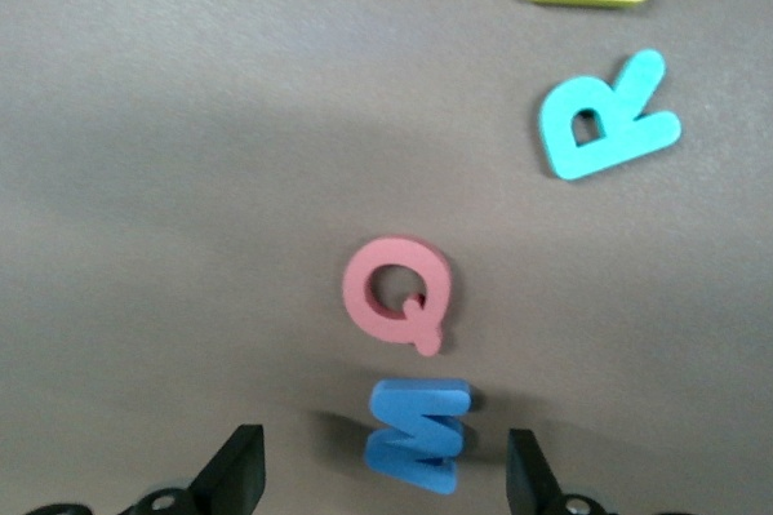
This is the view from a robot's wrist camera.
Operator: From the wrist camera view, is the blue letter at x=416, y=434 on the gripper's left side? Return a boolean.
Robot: false
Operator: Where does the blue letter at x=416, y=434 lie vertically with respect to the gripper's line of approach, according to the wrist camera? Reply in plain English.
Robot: Around 1.0 centimeters up, I think.
